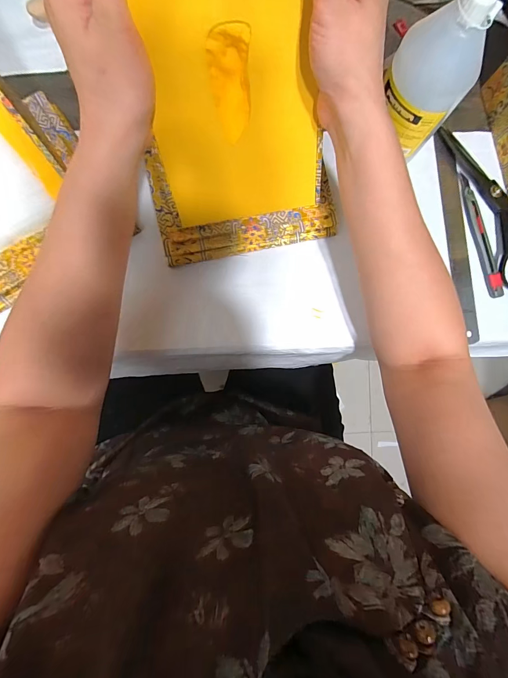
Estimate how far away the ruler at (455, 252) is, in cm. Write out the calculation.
Edges: (443, 145), (470, 344)
Actual size across the line of sight ≈ 25.5 cm
Size in the image = √((470 − 443)² + (344 − 145)²) = 201 px
Focal length ≈ 330 px
Depth = focal length × actual size / size in the image = 330 × 25.5 / 201 = 41.9 cm
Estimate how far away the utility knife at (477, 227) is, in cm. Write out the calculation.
Edges: (460, 171), (498, 297)
Actual size across the line of sight ≈ 16.6 cm
Size in the image = √((498 − 460)² + (297 − 171)²) = 132 px
Depth = focal length × actual size / size in the image = 330 × 16.6 / 132 = 41.5 cm
